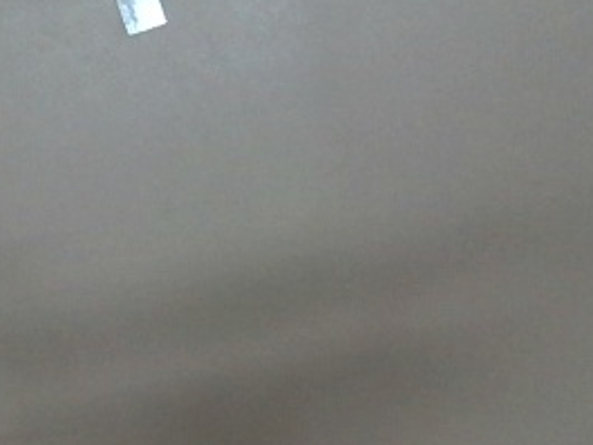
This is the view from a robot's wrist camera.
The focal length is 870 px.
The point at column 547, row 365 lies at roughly 55.2 cm from the camera.
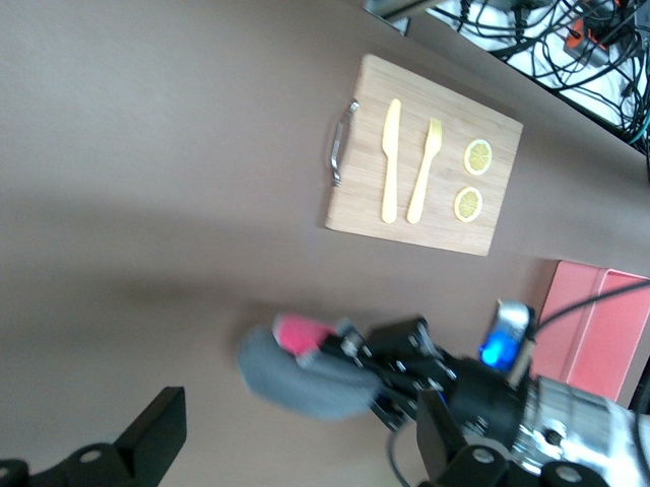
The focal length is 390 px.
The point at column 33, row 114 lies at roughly 37.6 cm from the camera.
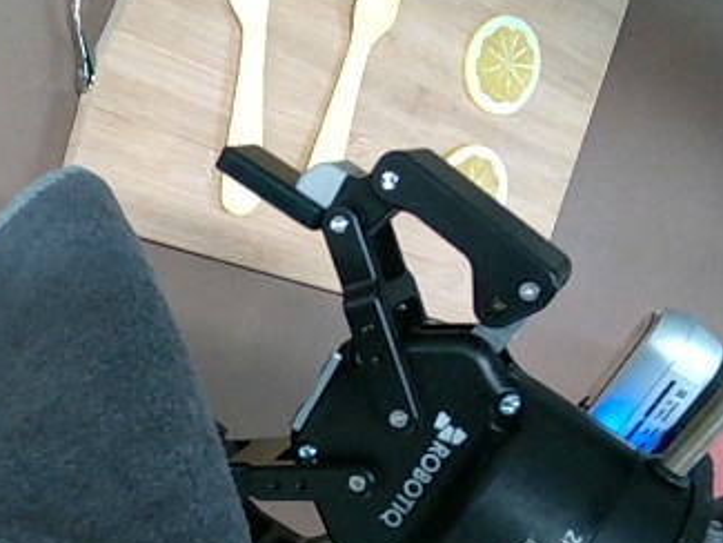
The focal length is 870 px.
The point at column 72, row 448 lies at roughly 14.8 cm from the camera.
